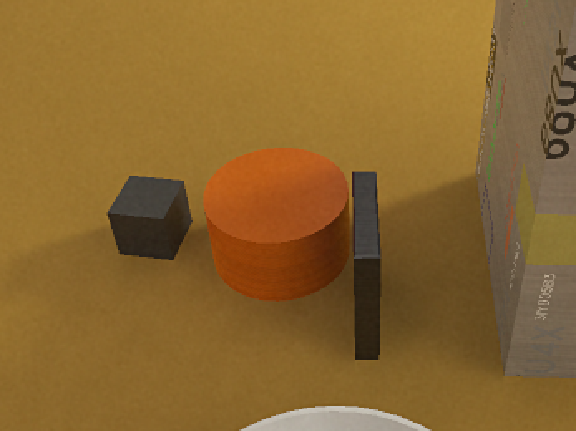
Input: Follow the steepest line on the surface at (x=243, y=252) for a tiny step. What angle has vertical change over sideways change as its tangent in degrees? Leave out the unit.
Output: 90
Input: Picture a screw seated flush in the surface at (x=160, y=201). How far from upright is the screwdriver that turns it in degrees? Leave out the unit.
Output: 1
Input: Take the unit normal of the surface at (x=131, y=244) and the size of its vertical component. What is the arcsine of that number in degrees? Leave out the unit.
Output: 0
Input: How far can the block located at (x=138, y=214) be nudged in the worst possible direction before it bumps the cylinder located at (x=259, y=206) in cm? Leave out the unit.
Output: 1.5
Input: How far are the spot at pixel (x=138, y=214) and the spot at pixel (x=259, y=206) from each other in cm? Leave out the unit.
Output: 5.1
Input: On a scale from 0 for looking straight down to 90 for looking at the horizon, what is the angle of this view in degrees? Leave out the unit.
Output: 47
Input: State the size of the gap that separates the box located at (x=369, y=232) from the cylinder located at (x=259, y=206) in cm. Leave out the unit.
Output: 0.5
